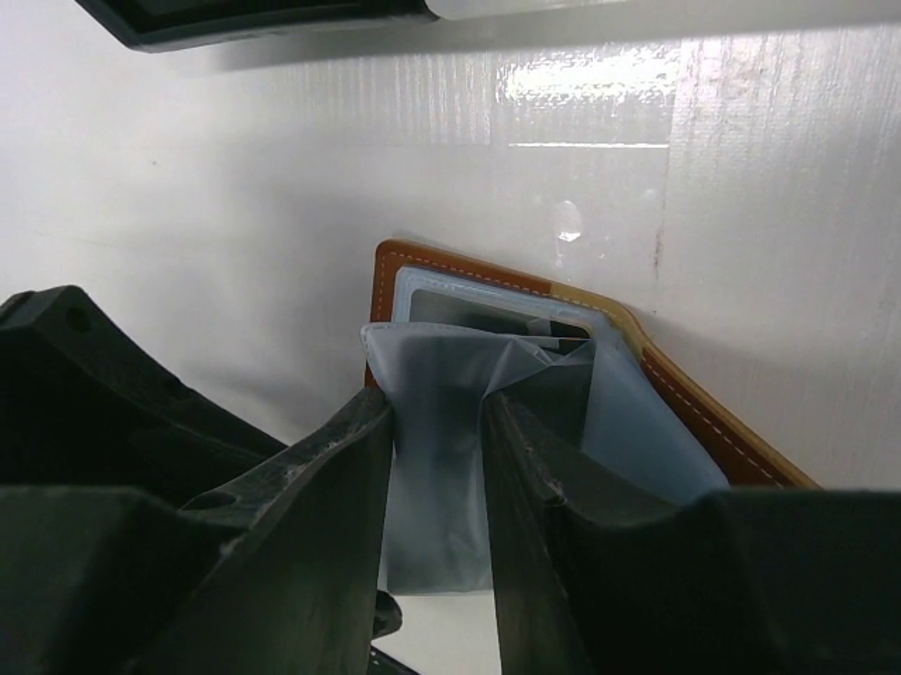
In which lateral direction, left or right, does the holder located at (704,423) sit relative to the gripper?
Right.
